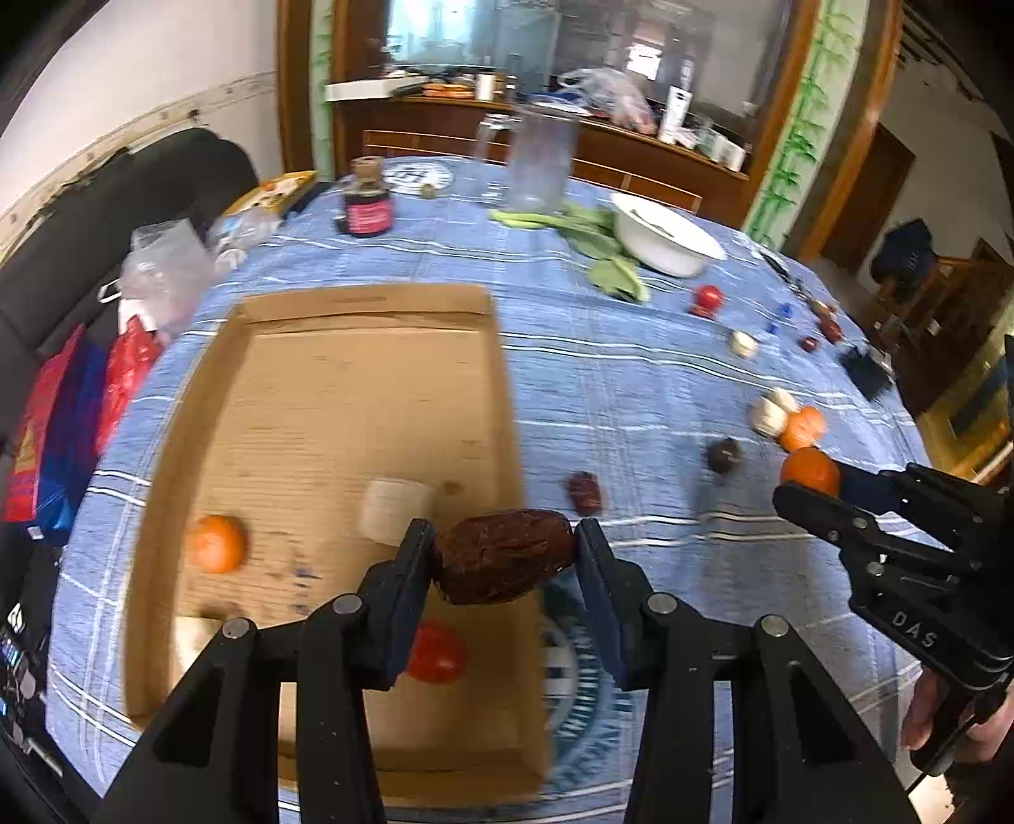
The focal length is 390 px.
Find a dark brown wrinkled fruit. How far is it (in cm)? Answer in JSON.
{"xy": [498, 556], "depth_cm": 9.8}
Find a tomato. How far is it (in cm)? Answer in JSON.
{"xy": [438, 656], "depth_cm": 14.2}
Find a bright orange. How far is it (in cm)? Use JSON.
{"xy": [808, 464], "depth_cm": 13.8}
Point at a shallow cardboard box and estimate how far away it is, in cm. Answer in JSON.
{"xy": [318, 393], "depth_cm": 24.3}
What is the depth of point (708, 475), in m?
0.248
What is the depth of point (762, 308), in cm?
41.4
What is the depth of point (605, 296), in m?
0.346
